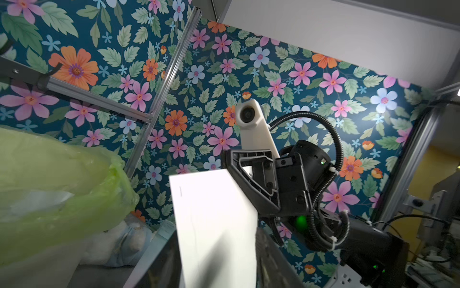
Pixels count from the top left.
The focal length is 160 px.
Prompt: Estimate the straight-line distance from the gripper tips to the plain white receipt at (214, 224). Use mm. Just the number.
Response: 8

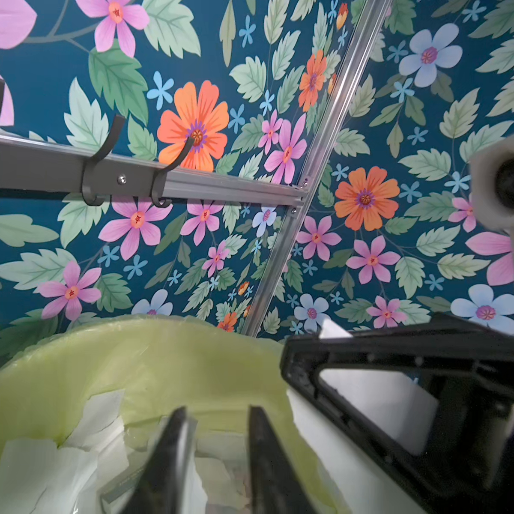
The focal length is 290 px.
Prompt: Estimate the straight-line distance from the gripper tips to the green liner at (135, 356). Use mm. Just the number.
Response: 186

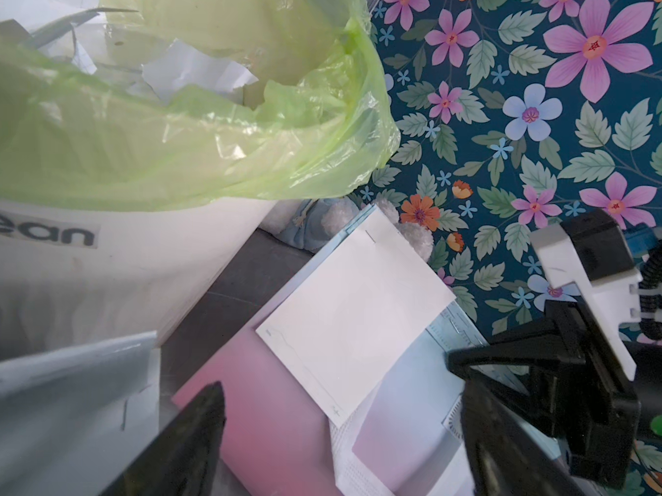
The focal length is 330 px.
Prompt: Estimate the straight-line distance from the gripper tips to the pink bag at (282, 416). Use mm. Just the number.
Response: 149

